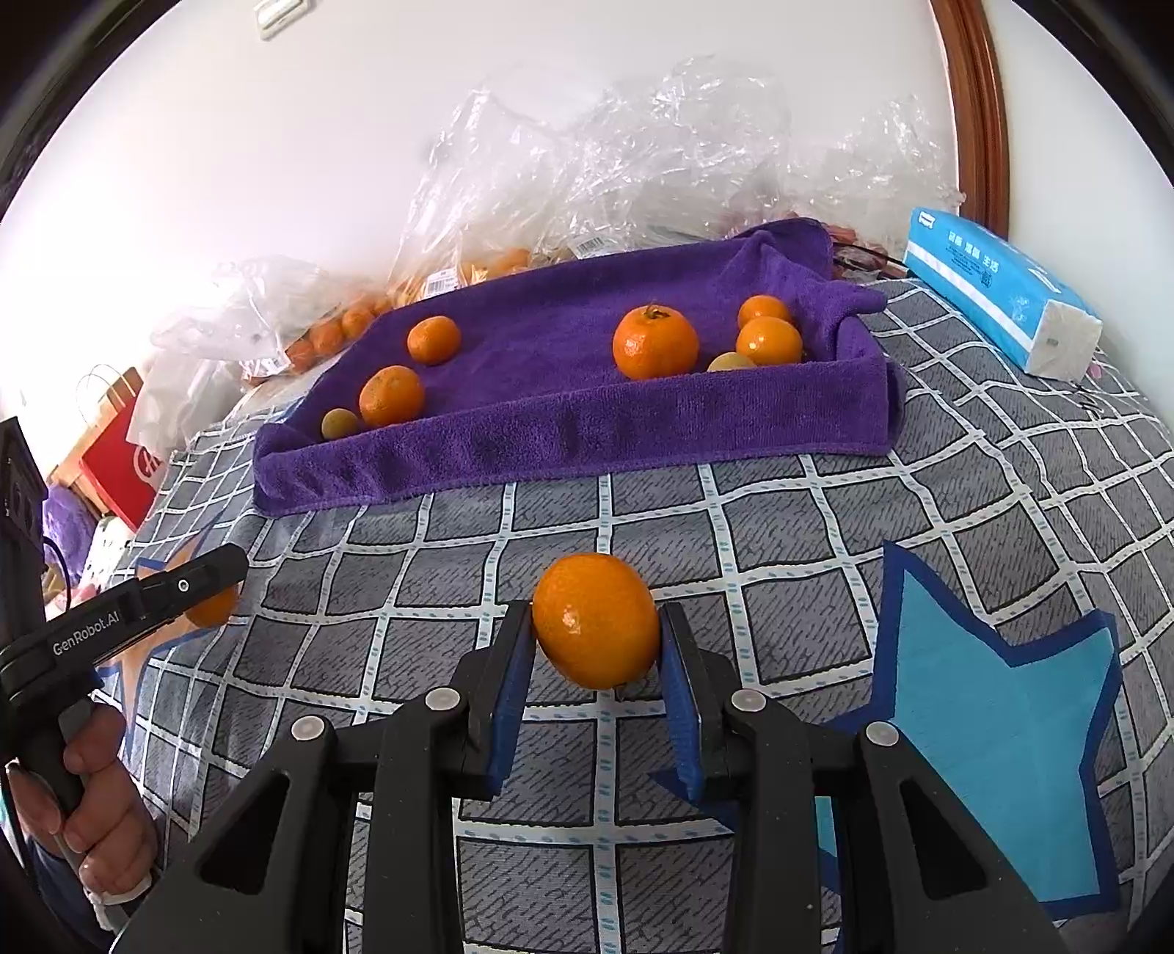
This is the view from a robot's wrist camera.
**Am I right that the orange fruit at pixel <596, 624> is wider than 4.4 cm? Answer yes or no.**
no

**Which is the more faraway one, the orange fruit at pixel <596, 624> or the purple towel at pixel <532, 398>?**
the purple towel

